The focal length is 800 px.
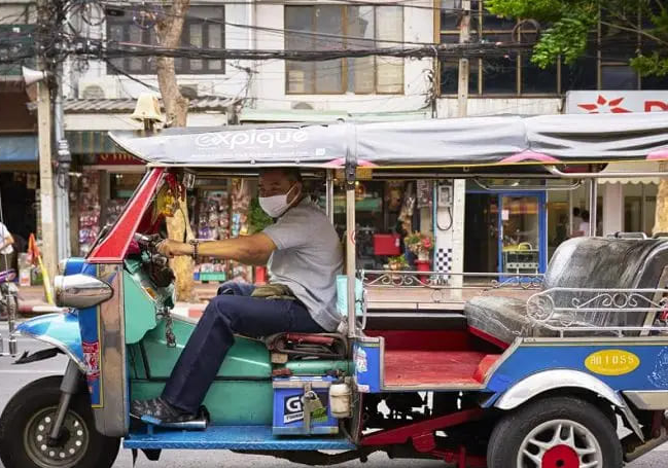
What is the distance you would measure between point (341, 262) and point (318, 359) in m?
0.62

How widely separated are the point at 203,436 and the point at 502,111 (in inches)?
589

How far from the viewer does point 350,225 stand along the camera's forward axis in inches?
175

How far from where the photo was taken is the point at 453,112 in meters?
18.2

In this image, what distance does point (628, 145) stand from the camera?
4161mm

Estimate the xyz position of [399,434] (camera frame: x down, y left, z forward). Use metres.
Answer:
(1.11, -0.36, 4.44)

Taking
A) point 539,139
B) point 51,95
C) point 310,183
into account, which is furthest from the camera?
point 51,95

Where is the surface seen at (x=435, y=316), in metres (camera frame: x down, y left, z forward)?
(0.59, -0.73, 5.72)

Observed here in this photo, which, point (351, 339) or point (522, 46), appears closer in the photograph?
point (351, 339)

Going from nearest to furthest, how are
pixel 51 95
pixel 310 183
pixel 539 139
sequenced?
pixel 539 139
pixel 310 183
pixel 51 95

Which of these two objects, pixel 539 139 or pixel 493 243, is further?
pixel 493 243

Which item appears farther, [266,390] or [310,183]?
[310,183]

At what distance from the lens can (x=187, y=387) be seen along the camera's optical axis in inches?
173

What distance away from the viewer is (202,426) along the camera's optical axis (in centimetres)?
442

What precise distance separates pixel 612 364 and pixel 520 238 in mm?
14450

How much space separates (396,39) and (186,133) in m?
15.0

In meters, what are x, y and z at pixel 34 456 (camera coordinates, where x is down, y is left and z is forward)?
(1.29, 1.74, 4.64)

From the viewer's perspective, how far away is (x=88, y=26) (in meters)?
18.5

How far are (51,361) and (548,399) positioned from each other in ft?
23.7

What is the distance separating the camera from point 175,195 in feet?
15.6

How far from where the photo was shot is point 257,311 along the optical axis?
4.51 metres

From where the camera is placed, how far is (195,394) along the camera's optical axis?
441 cm

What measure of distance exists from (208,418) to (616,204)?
16171 millimetres
